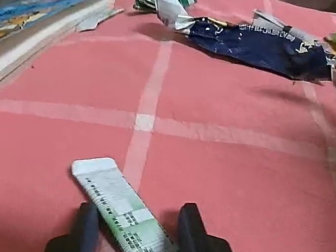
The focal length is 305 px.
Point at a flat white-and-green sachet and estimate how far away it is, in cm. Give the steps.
Position in the image: (129, 223)
Endpoints: (118, 247), (158, 222)
Size in the image = √((158 − 118)² + (247 − 222)²) = 47 px
True size ≈ 1.8 cm
Depth = focal length × true size / size in the image = 305 × 1.8 / 47 = 11.7 cm
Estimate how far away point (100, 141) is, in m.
0.15
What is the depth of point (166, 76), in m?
0.19
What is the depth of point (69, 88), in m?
0.19
